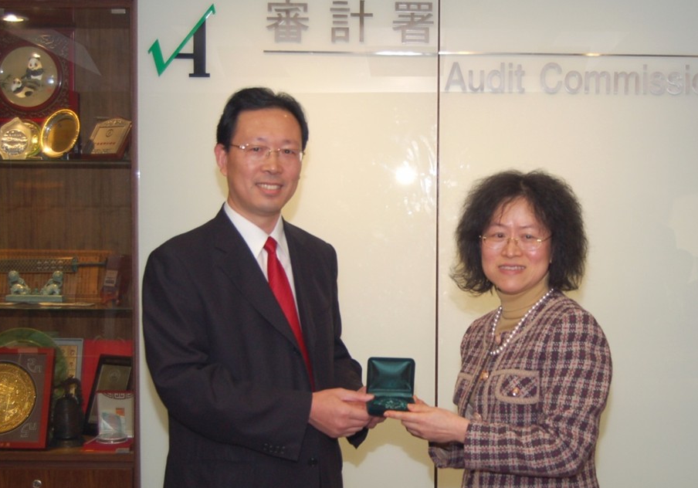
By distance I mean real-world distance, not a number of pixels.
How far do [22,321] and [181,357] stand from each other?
1.18 meters

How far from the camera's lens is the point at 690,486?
9.09 feet

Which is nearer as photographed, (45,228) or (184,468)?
(184,468)

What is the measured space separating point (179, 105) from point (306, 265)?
0.86m

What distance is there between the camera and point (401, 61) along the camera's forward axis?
2743 millimetres

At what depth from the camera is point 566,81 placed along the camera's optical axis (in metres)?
2.75

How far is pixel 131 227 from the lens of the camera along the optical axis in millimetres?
2808

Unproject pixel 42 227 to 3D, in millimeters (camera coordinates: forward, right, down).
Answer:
(2892, -1161, -63)

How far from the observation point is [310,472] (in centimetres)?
213

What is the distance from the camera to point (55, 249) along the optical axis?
2898 mm

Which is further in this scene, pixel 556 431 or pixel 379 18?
pixel 379 18

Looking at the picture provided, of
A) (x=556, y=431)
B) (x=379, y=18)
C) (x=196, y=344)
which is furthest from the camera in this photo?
(x=379, y=18)

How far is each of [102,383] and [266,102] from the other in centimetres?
133

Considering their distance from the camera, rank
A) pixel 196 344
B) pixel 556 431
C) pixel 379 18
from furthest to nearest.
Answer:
pixel 379 18 > pixel 196 344 > pixel 556 431

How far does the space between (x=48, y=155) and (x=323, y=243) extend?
1.16 m

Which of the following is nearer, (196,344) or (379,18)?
(196,344)

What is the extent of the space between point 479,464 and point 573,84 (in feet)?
5.14

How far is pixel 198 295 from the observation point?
2.07 metres

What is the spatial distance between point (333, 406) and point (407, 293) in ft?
2.81

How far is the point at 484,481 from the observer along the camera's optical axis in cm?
188

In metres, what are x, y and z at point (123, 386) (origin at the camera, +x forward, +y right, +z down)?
(2.85, -0.84, 0.53)

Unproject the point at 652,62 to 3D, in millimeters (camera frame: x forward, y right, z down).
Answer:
(2746, 1111, -666)

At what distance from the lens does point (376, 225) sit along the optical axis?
110 inches
